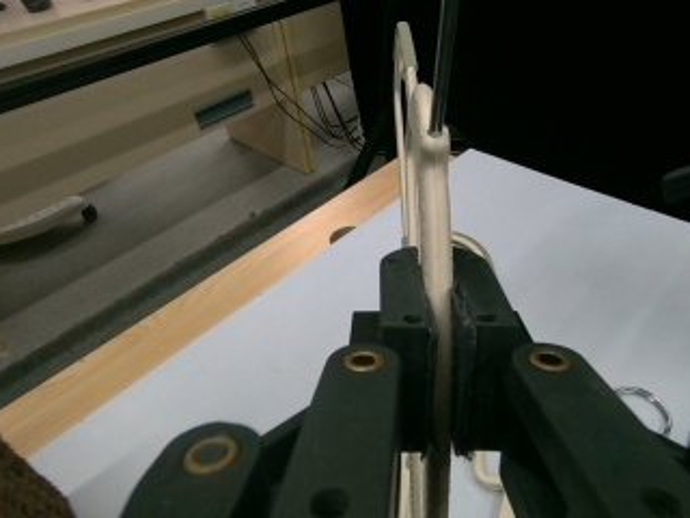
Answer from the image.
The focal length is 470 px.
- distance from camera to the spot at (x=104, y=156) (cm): 137
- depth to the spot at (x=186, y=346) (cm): 48
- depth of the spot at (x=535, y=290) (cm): 47
